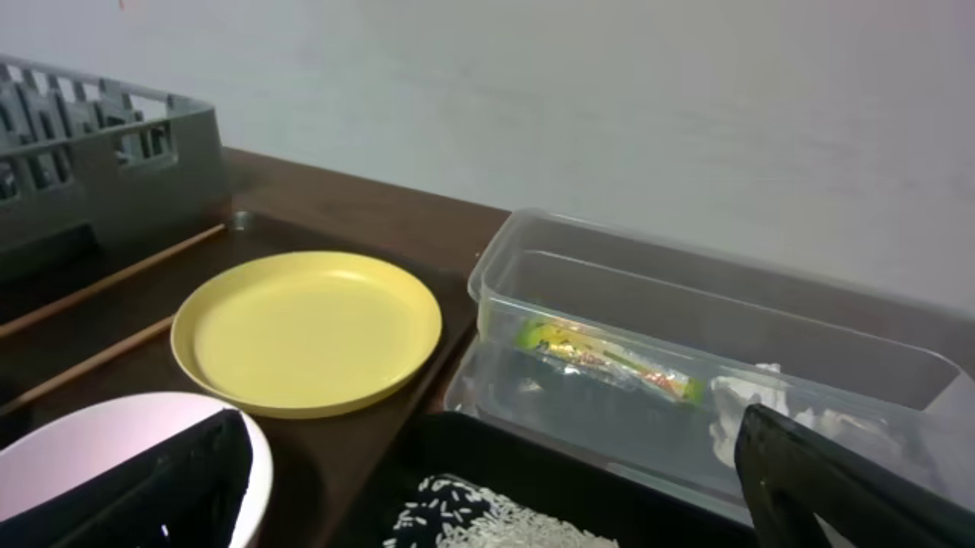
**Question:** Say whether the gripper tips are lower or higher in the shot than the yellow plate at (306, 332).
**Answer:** Lower

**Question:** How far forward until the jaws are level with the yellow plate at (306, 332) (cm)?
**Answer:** Around 25 centimeters

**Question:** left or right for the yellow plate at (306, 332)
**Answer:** Left

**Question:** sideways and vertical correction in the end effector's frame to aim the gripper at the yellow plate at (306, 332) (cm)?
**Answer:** Left by 13 centimeters and down by 12 centimeters

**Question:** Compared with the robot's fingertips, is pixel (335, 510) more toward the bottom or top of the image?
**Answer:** Bottom

